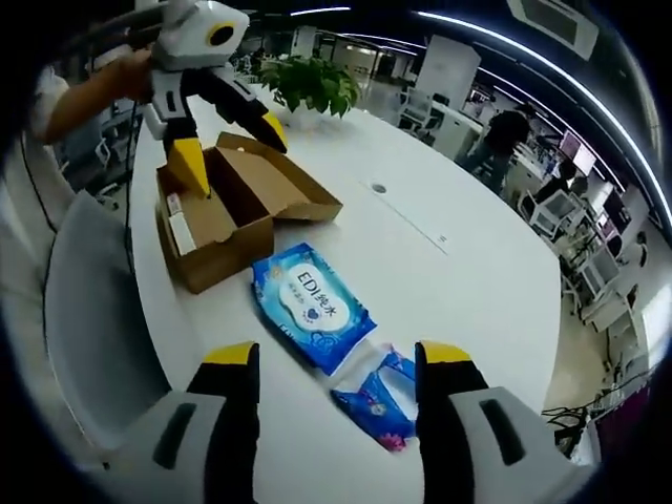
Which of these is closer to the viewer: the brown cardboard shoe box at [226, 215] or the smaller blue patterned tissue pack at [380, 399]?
The smaller blue patterned tissue pack, by the look of it.
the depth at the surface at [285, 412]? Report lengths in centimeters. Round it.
I'd say 22 cm.
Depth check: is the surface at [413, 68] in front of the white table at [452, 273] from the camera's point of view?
no
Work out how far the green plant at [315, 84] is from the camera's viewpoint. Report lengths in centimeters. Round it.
Somewhere near 59 cm.
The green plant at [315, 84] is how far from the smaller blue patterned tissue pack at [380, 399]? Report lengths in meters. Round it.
Close to 0.83 m.
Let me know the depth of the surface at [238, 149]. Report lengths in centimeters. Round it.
The depth is 48 cm.
